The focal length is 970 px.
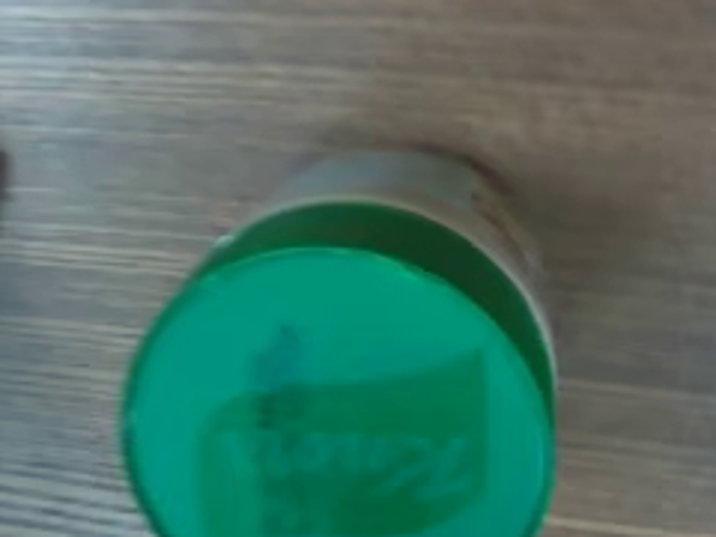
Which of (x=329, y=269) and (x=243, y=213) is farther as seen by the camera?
(x=243, y=213)

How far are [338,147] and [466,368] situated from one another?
0.09 metres

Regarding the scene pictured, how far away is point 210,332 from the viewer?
14.1 centimetres

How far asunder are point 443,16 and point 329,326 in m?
0.09

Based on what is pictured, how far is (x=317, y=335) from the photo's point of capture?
0.14m

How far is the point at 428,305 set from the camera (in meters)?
0.14

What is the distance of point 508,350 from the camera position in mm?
137

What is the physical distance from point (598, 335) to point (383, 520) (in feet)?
0.29

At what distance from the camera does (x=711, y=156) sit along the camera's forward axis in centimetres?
20.4

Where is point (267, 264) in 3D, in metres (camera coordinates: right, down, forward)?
(-0.013, -0.001, 0.137)

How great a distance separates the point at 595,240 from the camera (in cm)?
21.3

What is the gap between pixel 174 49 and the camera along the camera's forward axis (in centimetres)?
21.5

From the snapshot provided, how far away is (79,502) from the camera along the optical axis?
25.3 cm

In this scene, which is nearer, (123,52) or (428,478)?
(428,478)

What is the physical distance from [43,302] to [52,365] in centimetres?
1.7

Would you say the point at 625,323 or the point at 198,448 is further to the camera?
the point at 625,323

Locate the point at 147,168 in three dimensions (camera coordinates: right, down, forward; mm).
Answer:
(-49, -23, 223)
